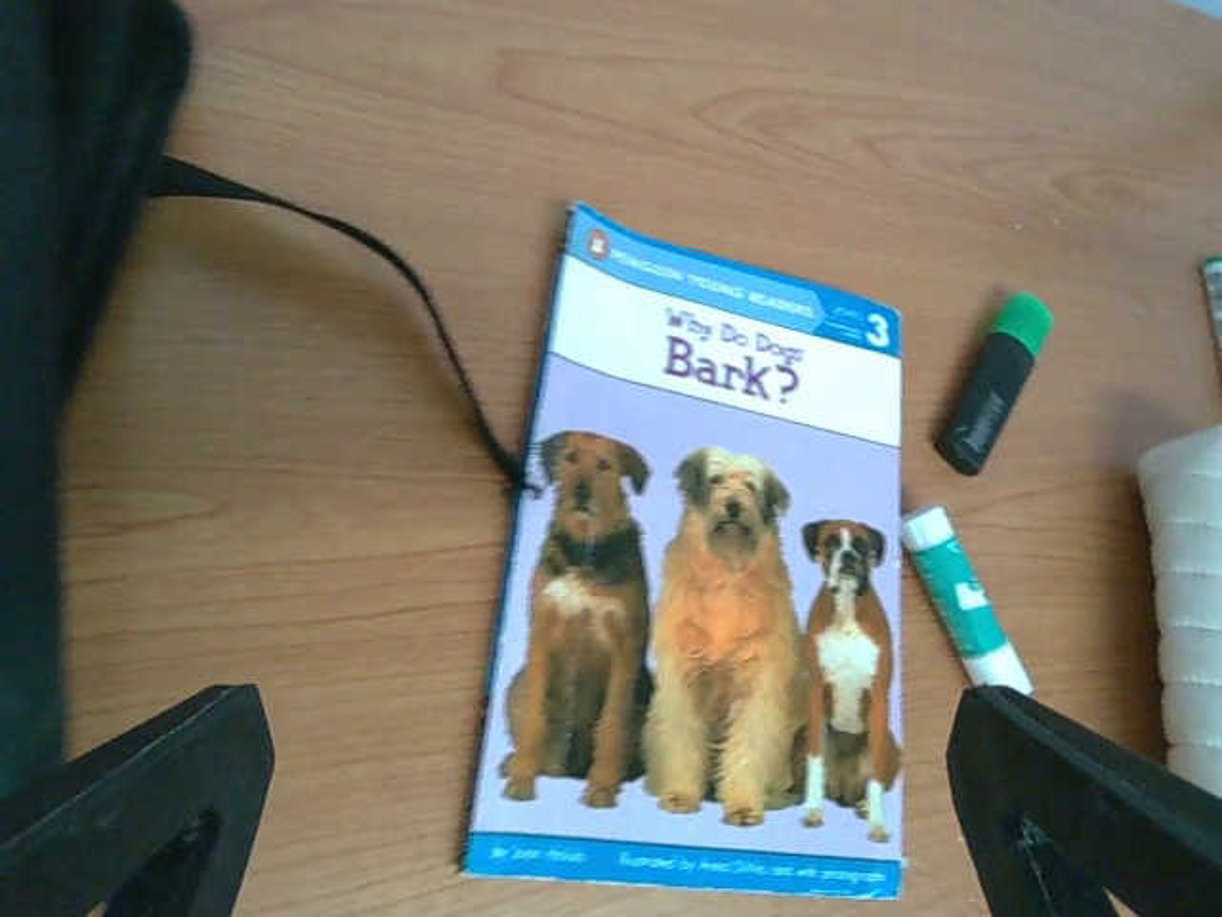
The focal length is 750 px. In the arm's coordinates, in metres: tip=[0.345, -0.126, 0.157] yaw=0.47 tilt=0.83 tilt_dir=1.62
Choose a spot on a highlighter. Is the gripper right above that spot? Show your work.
Highlighter: pixel (993, 383)
Going straight down, the gripper lands at: (411, 714)
Error right in the image ≈ 0.248 m
Error up in the image ≈ 0.143 m
Image right, in the arm's axes = (cos(yaw), sin(yaw)) = (cos(0.47), sin(0.47)) = (0.892, 0.453)
Image up, in the arm's axes = (-sin(yaw), cos(yaw)) = (-0.453, 0.892)
Move = error right * image right + error up * image up = 0.248 * (0.892, 0.453) + 0.143 * (-0.453, 0.892) = (0.156, 0.240) m
Goal = tip + move = (0.345, -0.126) + (0.156, 0.240) = (0.501, 0.114) m
Length of the move = sqrt(0.156^2 + 0.240^2) = 0.286 m
Lined up (within 0.02 m)? 0.286 >= 0.02, so no
